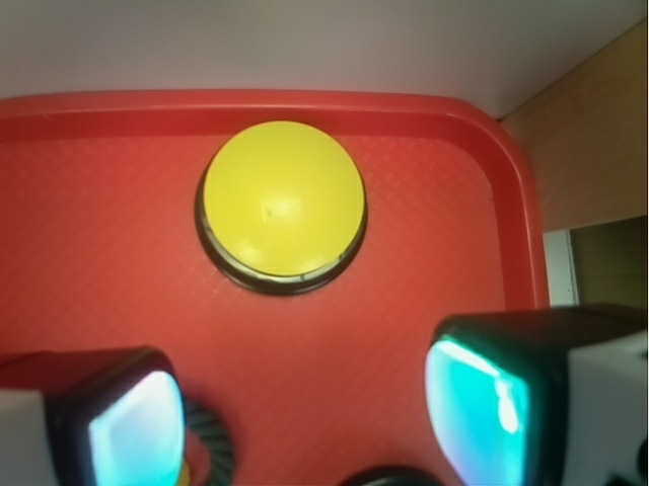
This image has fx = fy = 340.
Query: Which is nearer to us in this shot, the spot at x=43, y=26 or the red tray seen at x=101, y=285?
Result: The closer one is the spot at x=43, y=26.
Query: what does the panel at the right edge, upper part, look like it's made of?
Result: Light wood or wood-effect board
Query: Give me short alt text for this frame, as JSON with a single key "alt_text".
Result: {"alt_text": "Gripper view of a yellow push button on a textured red tray"}
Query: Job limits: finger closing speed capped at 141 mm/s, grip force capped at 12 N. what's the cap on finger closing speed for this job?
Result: Finger closing speed is capped at 141 mm/s.
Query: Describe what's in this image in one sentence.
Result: A round yellow button with a dark base sits on a red tray, with two gripper fingers with glowing tips reaching in at the bottom and other round dark items partly in view.
